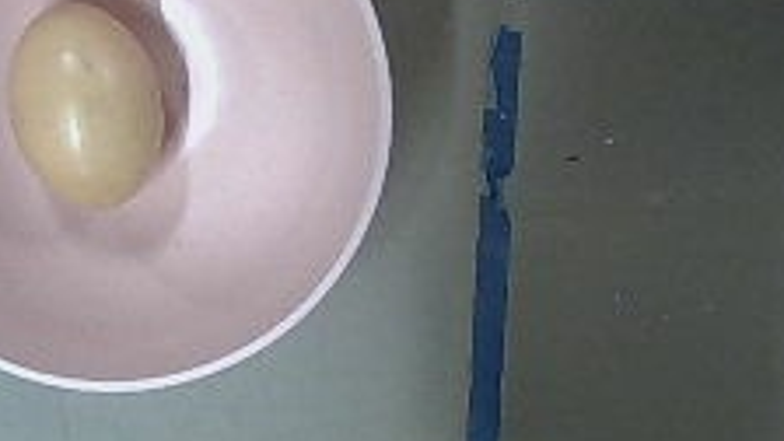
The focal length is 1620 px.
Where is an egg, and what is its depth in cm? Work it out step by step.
Position in the image: (78, 82)
Edges: (85, 5), (85, 204)
Apparent size = 204 − 5 = 199 px
Real size ≈ 5.6 cm
Depth = focal length × real size / apparent size = 1620 × 5.6 / 199 = 45.6 cm
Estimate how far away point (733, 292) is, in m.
0.49
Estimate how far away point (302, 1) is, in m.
0.45
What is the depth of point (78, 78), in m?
0.45
